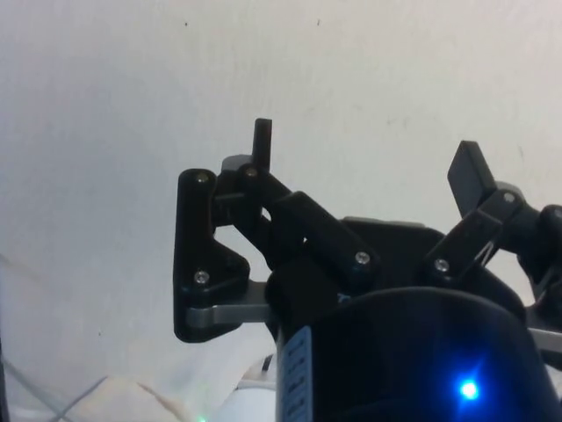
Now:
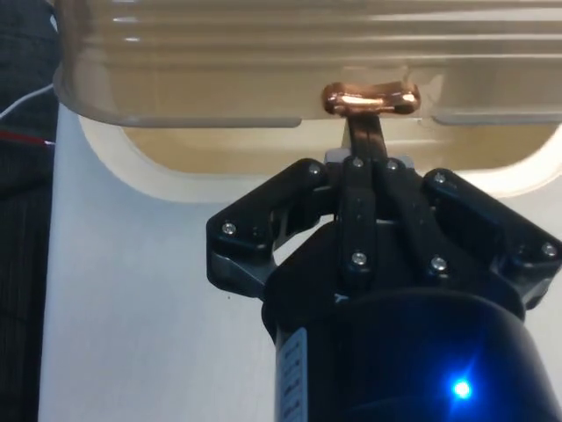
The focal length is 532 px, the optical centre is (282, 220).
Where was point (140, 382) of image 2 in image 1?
[92, 121]
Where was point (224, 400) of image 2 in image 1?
[184, 143]
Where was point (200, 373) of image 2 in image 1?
[157, 113]
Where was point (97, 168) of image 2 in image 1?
out of view
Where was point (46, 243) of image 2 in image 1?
out of view
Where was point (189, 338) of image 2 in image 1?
[142, 74]
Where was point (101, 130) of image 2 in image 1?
out of view
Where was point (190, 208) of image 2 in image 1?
out of view
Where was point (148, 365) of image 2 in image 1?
[99, 102]
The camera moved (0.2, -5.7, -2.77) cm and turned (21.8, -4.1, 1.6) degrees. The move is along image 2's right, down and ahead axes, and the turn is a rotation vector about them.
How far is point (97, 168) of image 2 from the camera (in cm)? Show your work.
In image 1: out of view, so can't triangulate
Depth by eye ≈ 50.7 cm
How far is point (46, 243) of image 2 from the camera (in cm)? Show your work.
In image 1: out of view, so can't triangulate
Depth by eye ≈ 129.5 cm
